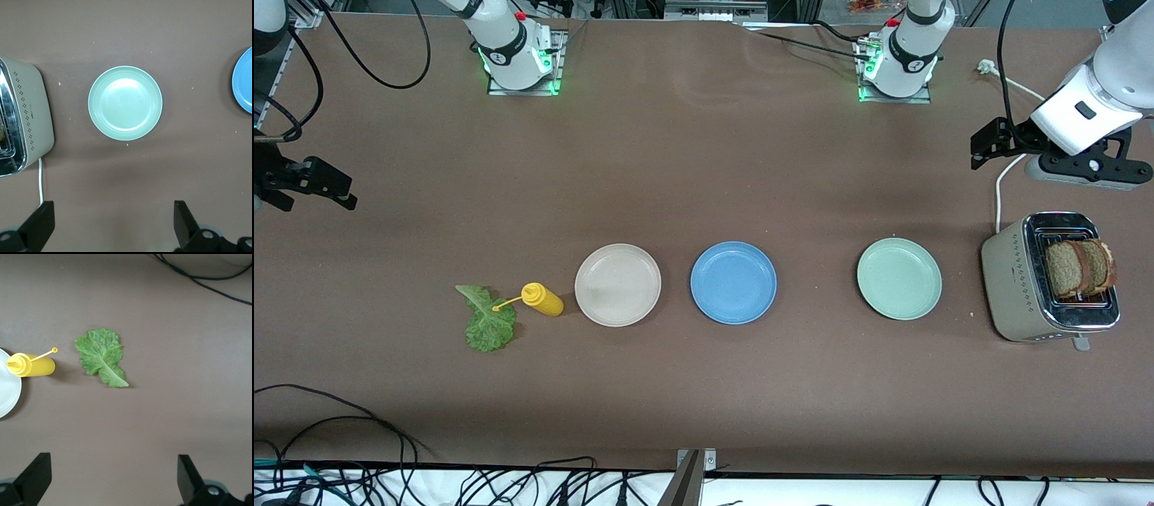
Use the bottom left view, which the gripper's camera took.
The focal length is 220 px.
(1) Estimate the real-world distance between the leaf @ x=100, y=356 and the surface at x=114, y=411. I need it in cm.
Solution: 15 centimetres
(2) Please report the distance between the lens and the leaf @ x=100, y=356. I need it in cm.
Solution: 54 centimetres
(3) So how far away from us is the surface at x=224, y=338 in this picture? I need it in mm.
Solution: 552 millimetres
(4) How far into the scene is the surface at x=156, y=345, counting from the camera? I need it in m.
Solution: 0.56 metres
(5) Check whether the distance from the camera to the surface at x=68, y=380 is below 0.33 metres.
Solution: no
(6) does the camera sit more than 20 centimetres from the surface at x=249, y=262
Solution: yes
